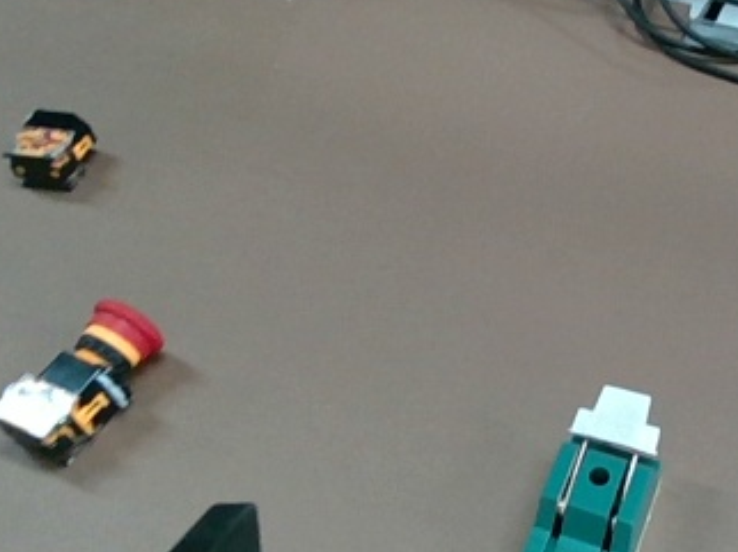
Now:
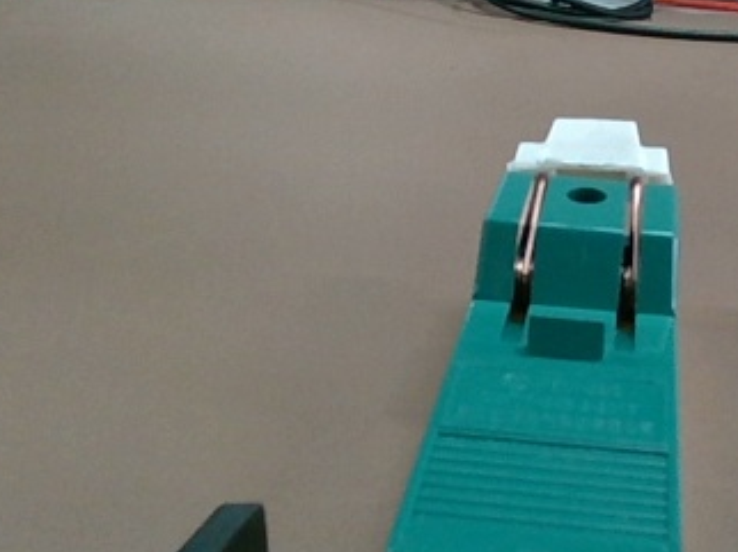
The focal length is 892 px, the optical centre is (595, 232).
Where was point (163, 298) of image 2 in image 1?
[392, 422]
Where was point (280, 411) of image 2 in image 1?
[445, 529]
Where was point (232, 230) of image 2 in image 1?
[430, 358]
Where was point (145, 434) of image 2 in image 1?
[383, 535]
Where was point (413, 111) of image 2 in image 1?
[558, 213]
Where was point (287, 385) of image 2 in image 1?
[450, 509]
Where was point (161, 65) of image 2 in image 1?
[392, 129]
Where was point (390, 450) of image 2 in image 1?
out of view
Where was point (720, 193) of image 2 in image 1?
out of view
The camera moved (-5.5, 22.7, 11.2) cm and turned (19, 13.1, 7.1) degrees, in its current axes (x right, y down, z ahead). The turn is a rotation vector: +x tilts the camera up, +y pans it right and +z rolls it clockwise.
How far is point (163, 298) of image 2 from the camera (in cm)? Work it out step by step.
Same point in image 1: (392, 422)
Lens distortion: small
Corrected for the turn = (392, 422) rotated by (-19, -13.1, -7.1) degrees = (162, 851)
Shift in y = 851 − 298 = 553 px
Pixels from centre = 851 − 232 = 619 px
Depth = (focal length × move down − pixels from centre × move ahead) / shift = (892 × 22.7 − 619 × 11.2) / 553 = (20248.4 − 6932.8) / 553 = 13315.6 / 553 = 24.1 cm
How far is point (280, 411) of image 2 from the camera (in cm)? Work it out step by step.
Same point in image 1: (445, 529)
Lens distortion: small
Corrected for the turn = (445, 529) rotated by (-19, -13.1, -7.1) degrees = (237, 992)
Shift in y = 992 − 411 = 581 px
Pixels from centre = 992 − 232 = 760 px
Depth = (focal length × move down − pixels from centre × move ahead) / shift = (892 × 22.7 − 760 × 11.2) / 581 = (20248.4 − 8512) / 581 = 11736.4 / 581 = 20.2 cm
